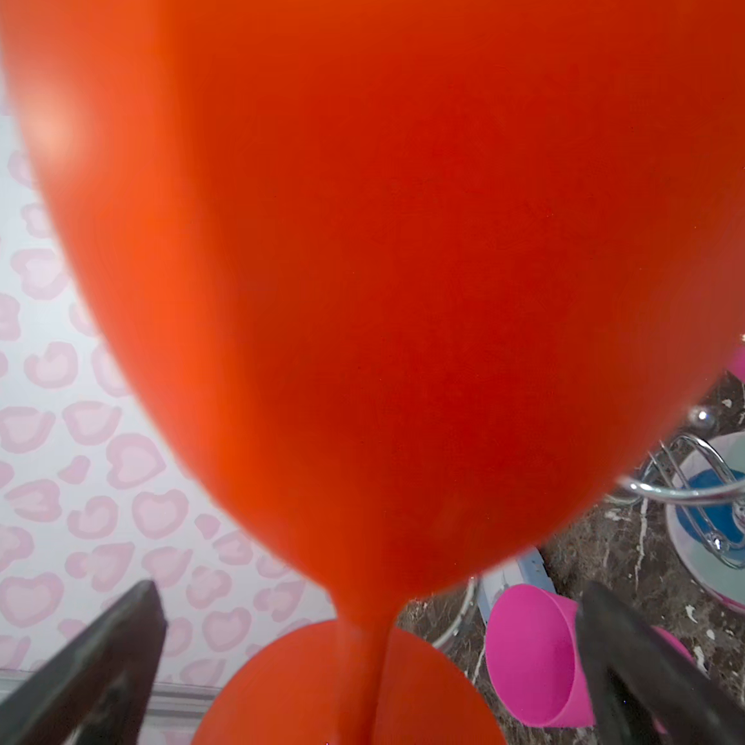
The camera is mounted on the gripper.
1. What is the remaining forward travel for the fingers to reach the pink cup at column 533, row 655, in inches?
5.9 in
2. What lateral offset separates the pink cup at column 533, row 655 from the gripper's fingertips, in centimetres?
right: 14.0 cm
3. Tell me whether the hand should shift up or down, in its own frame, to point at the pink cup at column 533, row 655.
down
